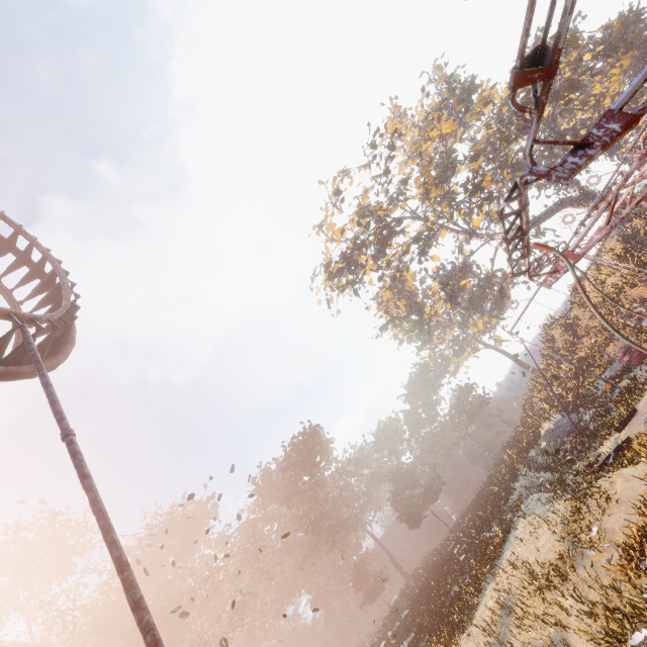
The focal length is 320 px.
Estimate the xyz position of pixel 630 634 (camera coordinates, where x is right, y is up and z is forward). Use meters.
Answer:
(4.55, -4.61, 4.79)

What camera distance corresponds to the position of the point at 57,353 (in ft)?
31.4

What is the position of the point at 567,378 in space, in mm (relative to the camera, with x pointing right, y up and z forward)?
(22193, -5008, 29406)

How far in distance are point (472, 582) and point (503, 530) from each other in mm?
2529

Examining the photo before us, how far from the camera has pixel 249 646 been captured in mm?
56312

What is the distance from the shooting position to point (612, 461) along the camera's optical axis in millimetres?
10336

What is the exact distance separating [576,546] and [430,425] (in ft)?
168

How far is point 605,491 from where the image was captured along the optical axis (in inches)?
372

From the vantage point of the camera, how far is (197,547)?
2120 inches

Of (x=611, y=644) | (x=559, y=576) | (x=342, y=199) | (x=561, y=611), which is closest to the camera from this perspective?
(x=611, y=644)

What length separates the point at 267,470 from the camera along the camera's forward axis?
7131 centimetres

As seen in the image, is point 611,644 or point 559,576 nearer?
point 611,644

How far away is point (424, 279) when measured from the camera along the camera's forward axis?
198 ft

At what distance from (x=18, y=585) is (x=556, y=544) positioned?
64.1m

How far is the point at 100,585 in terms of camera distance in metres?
49.0

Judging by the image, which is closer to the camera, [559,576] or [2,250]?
[559,576]

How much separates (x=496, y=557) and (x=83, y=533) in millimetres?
59767

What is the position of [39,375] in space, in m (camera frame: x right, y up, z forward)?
(-5.72, -1.05, 6.53)

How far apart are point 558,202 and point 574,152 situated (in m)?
36.5

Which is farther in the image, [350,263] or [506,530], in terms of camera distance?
[350,263]

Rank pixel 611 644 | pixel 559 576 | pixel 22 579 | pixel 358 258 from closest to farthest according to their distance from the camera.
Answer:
pixel 611 644
pixel 559 576
pixel 358 258
pixel 22 579

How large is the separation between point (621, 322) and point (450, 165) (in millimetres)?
22371

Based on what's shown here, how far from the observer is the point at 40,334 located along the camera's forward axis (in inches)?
447
